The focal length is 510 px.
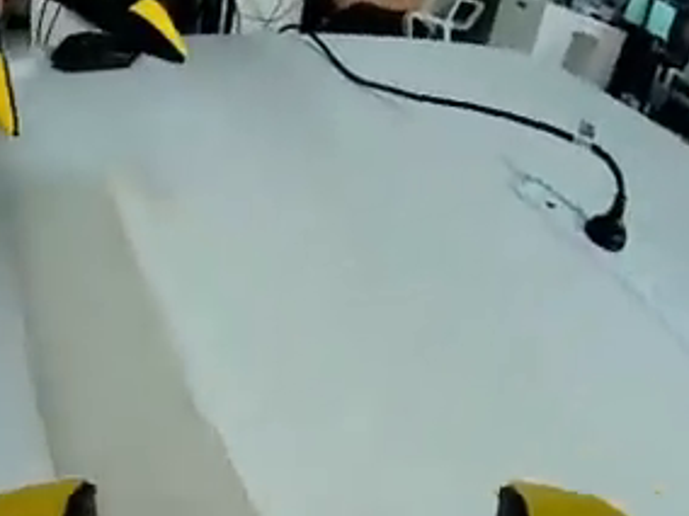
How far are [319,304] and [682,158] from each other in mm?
708

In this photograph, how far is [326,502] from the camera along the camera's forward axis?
6.79 inches

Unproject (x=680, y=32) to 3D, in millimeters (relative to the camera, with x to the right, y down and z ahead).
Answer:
(2559, -1668, 2954)

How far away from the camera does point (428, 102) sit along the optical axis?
0.49m

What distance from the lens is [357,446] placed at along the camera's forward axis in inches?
7.68

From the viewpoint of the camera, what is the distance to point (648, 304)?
32.0cm

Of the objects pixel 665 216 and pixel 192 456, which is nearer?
pixel 192 456

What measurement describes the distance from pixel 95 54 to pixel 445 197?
383 mm

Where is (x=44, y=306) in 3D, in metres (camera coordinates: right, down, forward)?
(-0.143, 0.024, 0.215)

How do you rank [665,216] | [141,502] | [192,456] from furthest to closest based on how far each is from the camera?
[665,216] > [192,456] > [141,502]

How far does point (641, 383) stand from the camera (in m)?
0.25

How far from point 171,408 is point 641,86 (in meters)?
4.04

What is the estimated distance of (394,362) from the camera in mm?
236

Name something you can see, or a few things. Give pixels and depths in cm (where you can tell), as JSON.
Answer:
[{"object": "cable", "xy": [600, 231]}, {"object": "case", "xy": [124, 383], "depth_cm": 19.3}]

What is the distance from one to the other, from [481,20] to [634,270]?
3223 mm

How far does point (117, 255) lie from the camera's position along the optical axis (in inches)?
9.98

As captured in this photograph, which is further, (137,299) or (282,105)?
(282,105)

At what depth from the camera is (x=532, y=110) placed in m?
0.63
